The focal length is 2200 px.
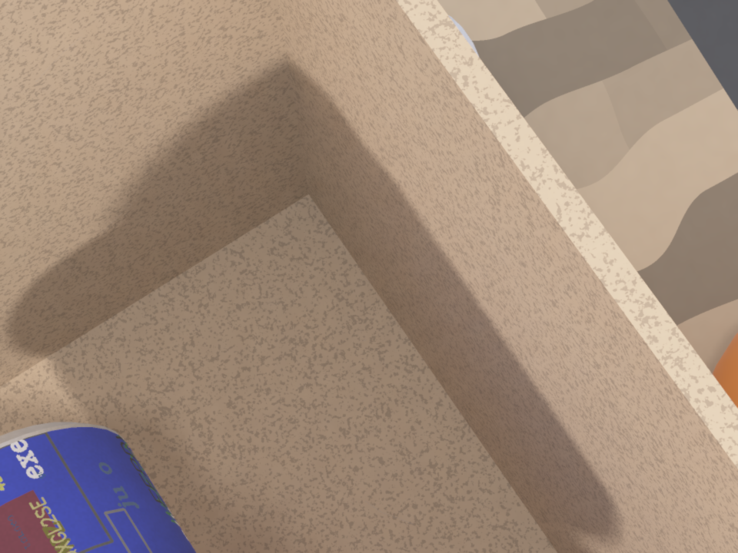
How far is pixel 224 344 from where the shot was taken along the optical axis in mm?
603

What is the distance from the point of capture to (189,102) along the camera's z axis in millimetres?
513

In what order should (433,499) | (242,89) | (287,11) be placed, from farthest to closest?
(433,499), (242,89), (287,11)

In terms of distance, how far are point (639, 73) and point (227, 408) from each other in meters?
0.15

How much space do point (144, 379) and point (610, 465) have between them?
0.18 m

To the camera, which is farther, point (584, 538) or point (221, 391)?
point (221, 391)

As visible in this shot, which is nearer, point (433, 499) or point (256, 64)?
point (256, 64)

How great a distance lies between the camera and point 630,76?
0.63 metres

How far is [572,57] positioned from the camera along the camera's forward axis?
2.065ft

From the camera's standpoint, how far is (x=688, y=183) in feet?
2.02

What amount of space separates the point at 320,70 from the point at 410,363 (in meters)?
0.13

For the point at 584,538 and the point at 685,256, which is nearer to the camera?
the point at 584,538

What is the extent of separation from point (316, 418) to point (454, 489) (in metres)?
0.04

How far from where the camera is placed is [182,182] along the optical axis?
1.814ft

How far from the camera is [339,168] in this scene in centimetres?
54.8

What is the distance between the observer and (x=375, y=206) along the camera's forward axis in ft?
1.75

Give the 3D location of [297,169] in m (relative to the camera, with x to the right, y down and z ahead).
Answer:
(-0.019, -0.029, 0.594)

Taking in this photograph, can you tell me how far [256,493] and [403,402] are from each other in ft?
0.15

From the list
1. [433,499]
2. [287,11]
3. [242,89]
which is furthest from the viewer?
[433,499]

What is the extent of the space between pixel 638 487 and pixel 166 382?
0.622 feet

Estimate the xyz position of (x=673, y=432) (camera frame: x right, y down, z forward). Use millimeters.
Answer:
(54, 28, 393)

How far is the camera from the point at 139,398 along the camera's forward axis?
59.9 centimetres

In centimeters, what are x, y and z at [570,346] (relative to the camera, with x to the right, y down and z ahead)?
(3.9, 1.4, 42.9)
